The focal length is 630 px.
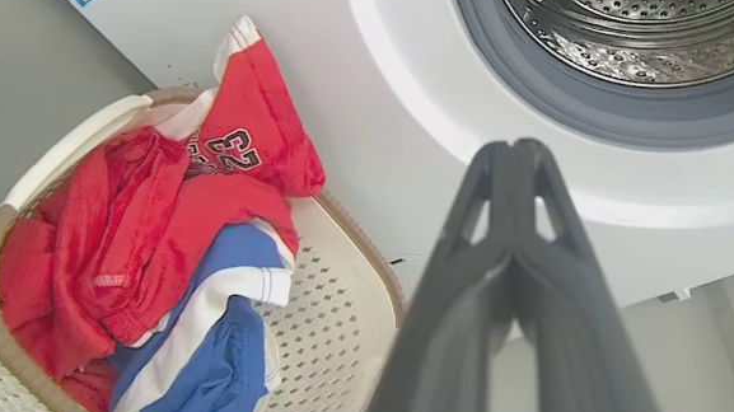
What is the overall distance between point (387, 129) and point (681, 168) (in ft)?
0.88

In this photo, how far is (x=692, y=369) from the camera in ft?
4.53

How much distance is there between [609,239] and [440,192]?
16.7cm

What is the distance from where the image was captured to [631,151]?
0.52 m

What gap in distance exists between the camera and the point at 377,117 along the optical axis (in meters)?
0.57

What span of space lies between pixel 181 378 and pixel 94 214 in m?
0.13

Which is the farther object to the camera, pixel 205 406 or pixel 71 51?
pixel 71 51

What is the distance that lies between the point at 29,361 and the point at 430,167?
323 mm

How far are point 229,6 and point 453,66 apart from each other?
0.19 metres

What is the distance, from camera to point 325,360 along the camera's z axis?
2.036 ft

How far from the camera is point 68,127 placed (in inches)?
23.36

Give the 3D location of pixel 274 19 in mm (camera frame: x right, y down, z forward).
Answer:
(-76, -153, 535)

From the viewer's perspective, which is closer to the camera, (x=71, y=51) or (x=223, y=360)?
(x=223, y=360)

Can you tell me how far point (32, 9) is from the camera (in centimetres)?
60.9

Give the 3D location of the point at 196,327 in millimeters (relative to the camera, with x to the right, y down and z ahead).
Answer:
(-102, 74, 443)

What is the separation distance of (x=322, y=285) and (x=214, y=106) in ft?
0.66

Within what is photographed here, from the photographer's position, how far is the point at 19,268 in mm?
445

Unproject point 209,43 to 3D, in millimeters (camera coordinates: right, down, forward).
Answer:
(-133, -140, 577)

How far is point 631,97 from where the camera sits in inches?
20.27

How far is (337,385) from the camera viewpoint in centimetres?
58.7

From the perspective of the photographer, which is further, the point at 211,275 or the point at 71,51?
the point at 71,51
